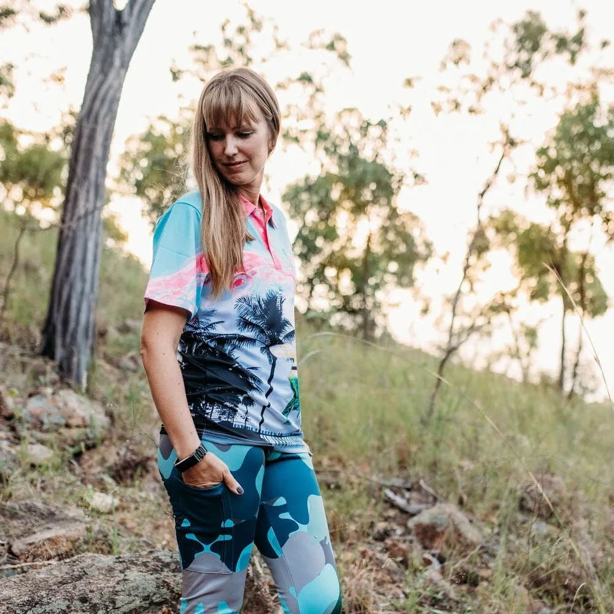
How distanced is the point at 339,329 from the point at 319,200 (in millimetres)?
7685

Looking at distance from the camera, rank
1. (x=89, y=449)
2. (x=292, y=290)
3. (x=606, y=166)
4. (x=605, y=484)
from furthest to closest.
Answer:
(x=606, y=166) > (x=89, y=449) > (x=605, y=484) > (x=292, y=290)

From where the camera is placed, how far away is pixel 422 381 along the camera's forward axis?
221 inches

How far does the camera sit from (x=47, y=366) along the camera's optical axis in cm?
527

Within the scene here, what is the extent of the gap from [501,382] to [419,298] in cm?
119

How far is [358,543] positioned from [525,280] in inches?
379

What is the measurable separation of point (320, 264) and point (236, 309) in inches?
628

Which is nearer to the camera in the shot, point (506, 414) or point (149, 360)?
point (149, 360)

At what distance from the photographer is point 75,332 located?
552 centimetres

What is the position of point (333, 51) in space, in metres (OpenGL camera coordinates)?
(0.34, 3.23, -8.16)

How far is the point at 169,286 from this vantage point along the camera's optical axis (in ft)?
5.40

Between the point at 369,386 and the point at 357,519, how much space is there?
6.39ft

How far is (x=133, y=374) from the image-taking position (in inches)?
227

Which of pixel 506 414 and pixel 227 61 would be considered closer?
pixel 506 414

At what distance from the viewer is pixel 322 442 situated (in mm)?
4797

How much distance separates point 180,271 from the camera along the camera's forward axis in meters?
1.67

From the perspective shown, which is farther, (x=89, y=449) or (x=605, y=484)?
(x=89, y=449)

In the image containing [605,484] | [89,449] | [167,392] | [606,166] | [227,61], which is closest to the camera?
[167,392]

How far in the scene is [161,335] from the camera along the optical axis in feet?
5.40

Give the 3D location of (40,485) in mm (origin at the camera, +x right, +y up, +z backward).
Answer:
(-1449, -969, -3498)

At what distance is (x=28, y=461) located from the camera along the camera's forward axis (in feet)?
12.2

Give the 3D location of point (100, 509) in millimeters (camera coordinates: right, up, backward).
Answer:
(-979, -959, -3053)

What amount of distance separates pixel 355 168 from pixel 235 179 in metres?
10.1
